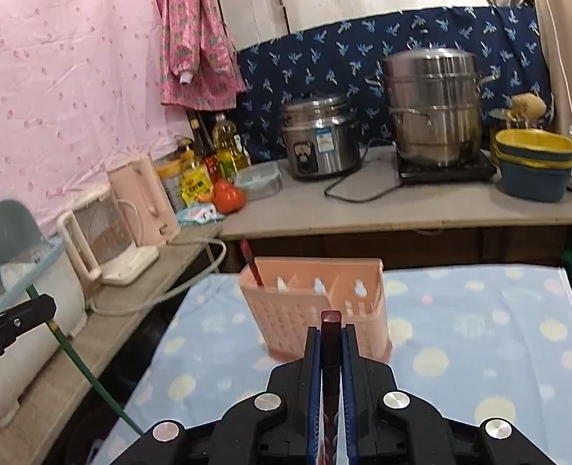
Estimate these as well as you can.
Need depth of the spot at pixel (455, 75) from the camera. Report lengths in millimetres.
In this image, the depth of the spot at pixel (455, 75) is roughly 677 millimetres.

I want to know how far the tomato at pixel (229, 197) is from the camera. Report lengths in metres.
From the viewpoint of this photo, the tomato at pixel (229, 197) is 0.97 metres away.

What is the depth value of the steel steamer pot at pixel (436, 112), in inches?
The z-distance from the camera to the steel steamer pot at pixel (436, 112) is 29 inches.

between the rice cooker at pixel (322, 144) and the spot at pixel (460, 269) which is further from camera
Out of the rice cooker at pixel (322, 144) and the spot at pixel (460, 269), the one further from the camera is the rice cooker at pixel (322, 144).

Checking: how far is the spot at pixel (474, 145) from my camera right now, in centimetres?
Looking through the camera, the spot at pixel (474, 145) is about 79 centimetres away.

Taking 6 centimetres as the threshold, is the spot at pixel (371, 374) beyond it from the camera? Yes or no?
Yes.

